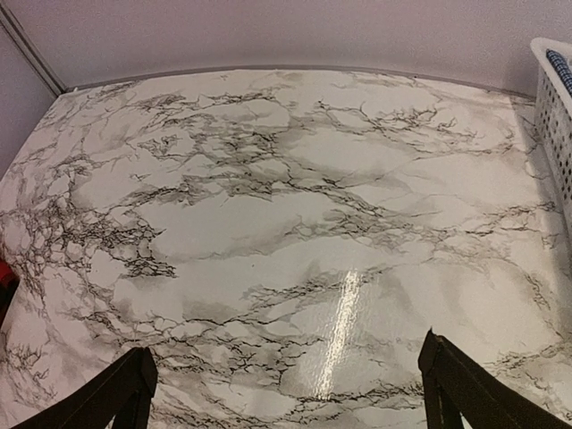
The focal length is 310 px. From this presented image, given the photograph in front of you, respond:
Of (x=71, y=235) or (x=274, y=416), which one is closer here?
(x=274, y=416)

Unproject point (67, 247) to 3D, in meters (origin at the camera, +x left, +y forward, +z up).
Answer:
(0.275, 0.335, -0.045)

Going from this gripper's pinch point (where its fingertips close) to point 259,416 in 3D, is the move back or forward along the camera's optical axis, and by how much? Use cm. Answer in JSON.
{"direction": "forward", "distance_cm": 11.4}

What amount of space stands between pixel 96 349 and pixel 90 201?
0.660 feet

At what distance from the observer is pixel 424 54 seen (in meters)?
0.350

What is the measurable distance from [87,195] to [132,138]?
0.346ft

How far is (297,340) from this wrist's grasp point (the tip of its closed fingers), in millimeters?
151

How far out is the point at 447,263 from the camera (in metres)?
0.240

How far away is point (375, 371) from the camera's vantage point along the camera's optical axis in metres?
0.210

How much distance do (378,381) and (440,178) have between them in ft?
0.659

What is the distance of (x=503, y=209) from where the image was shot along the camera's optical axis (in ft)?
0.819

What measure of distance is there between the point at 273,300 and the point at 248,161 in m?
0.159

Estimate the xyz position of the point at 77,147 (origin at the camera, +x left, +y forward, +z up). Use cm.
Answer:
(34.4, 44.1, 11.1)

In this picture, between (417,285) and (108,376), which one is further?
(417,285)

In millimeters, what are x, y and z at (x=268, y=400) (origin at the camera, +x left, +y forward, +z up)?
(8, 214, -150)

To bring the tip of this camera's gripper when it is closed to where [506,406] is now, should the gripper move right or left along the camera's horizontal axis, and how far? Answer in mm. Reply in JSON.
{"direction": "right", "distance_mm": 54}

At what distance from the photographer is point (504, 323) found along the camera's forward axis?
20.1 cm

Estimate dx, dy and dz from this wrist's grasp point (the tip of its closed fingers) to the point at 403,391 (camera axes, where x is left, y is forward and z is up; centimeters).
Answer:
(-9.5, 10.3, -8.6)

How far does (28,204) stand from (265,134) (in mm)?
420

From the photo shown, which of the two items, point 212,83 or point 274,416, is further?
point 212,83

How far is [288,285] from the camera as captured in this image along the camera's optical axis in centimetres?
26.0

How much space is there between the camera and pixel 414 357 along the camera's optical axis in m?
0.208

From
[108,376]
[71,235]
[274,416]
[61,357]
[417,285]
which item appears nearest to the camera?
[108,376]

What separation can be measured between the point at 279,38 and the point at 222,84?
10.9 cm

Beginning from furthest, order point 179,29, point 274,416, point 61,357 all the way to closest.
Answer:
point 179,29
point 61,357
point 274,416

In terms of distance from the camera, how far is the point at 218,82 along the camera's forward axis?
1.424 feet

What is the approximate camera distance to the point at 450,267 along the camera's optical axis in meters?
0.237
